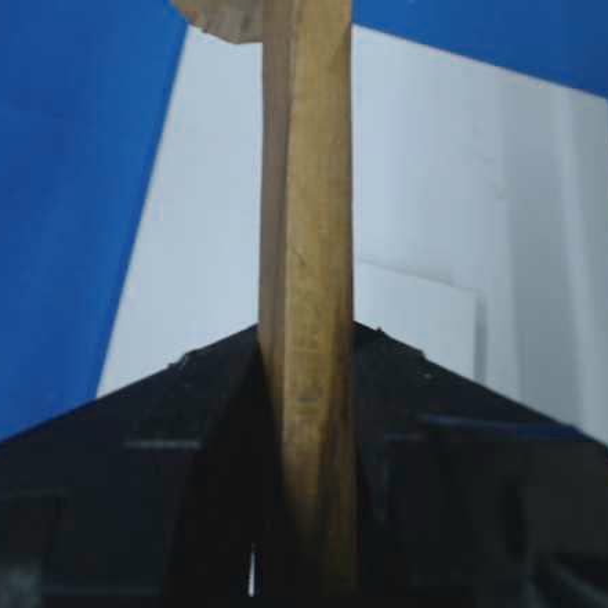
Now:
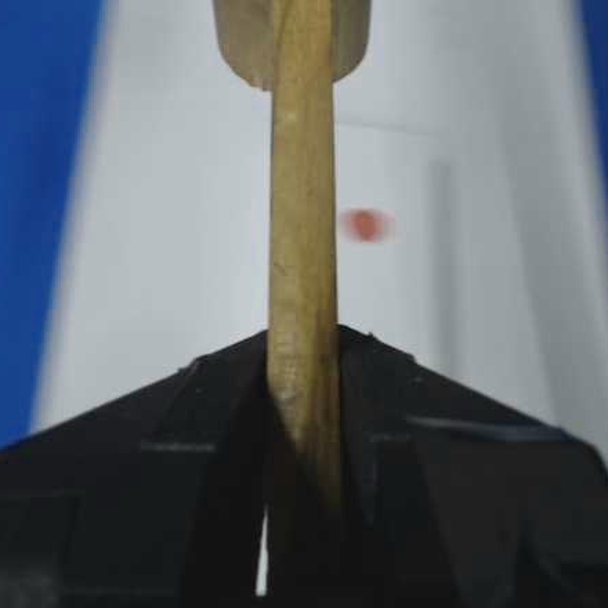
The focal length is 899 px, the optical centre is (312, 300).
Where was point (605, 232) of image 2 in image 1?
out of view
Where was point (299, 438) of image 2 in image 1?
moved
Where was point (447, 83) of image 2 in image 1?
[494, 216]
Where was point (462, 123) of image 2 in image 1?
[505, 260]
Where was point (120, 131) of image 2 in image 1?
[166, 221]
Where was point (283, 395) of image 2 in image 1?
moved
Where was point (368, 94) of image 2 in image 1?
[416, 217]
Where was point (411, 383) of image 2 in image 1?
on the gripper
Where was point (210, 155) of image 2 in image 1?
[253, 259]
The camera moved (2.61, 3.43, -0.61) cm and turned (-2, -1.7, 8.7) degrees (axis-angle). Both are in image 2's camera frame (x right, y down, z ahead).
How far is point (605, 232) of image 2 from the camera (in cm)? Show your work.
Match in image 1: out of view, so can't triangulate
Depth ≈ 39.1 cm
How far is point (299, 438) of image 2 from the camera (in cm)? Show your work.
Match in image 1: it moved, so can't triangulate
Depth ≈ 11.8 cm
